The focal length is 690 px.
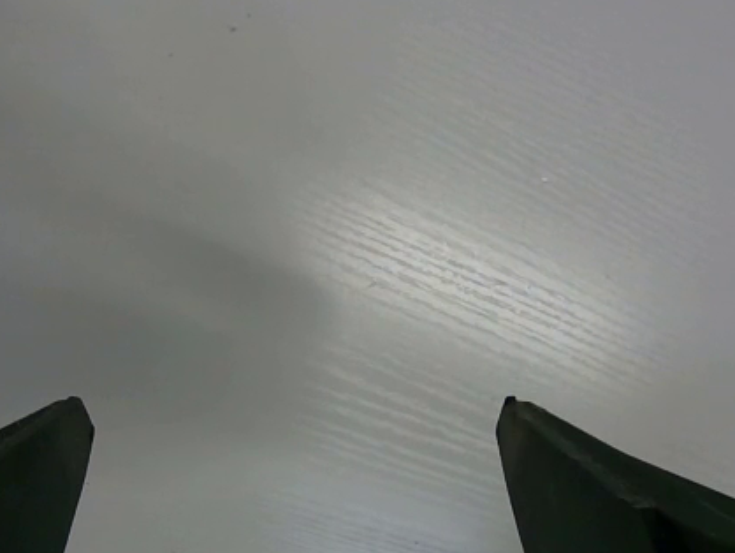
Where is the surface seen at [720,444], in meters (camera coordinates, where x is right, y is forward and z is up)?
(0.142, 0.282, -0.068)

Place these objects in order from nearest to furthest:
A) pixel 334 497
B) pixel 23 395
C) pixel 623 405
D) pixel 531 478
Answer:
pixel 531 478
pixel 23 395
pixel 334 497
pixel 623 405

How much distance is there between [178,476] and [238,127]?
121mm

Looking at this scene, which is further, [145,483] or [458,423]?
[458,423]

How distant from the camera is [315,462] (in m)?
0.245

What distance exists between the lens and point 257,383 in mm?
236

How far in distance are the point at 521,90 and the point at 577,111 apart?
2.2 cm

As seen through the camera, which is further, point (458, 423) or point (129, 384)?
point (458, 423)

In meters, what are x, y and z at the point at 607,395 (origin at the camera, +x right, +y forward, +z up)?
(0.092, 0.267, -0.046)

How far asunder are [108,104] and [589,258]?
174 millimetres

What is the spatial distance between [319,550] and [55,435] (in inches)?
5.93

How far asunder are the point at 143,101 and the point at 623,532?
0.186 metres

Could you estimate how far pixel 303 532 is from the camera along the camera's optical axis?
0.812 feet

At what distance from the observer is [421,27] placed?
23.3cm

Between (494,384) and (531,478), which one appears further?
(494,384)

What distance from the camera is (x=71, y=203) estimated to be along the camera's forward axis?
21.5 cm

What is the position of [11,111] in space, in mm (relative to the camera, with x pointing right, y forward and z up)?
(-109, 208, 51)

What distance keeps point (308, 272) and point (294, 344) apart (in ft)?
0.084

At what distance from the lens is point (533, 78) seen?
0.244 meters

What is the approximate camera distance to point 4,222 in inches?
8.31

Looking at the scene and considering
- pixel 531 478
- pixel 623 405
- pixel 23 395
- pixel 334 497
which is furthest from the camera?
pixel 623 405

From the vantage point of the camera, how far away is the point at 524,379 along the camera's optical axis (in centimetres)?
25.9

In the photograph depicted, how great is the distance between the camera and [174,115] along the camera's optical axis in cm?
21.9
